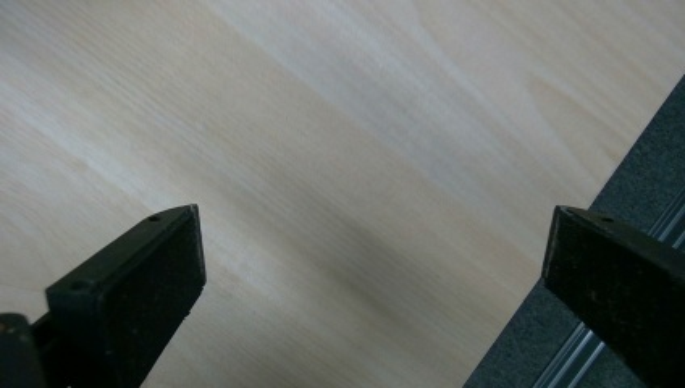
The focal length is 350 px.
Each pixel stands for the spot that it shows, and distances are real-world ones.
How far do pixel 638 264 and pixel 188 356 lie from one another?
15.6 centimetres

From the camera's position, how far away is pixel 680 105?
86.4 cm

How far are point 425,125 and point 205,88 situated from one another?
94 millimetres

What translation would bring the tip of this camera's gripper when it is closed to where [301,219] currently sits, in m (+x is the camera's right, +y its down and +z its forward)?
(-0.026, 0.004, 0.037)

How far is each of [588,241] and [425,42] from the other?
0.356 feet

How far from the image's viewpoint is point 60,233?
0.142m

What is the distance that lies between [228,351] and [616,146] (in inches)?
7.67

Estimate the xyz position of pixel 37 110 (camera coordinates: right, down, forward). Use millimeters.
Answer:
(-123, -34, 141)

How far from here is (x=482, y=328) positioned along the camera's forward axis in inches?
6.13

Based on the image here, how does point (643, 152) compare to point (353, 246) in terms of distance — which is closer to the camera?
point (353, 246)

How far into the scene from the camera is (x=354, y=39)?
0.150 m

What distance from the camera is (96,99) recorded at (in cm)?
14.3

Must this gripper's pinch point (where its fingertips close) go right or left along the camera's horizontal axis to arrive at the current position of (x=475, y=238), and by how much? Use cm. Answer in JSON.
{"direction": "right", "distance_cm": 5.0}

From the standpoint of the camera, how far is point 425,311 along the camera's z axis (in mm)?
154

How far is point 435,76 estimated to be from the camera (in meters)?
0.153

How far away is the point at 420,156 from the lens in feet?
0.501

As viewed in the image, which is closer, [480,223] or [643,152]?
[480,223]

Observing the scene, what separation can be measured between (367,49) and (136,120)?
0.331 feet

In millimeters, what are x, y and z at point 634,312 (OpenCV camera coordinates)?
(56, 23, 67)

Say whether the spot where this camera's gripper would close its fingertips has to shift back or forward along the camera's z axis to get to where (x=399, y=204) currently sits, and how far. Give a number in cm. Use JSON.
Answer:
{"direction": "forward", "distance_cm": 4.0}

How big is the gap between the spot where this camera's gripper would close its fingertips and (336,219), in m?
0.040

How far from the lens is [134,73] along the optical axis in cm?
14.4

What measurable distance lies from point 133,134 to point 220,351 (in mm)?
97

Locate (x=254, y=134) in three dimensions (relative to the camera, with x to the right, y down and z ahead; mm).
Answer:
(-37, -25, 147)
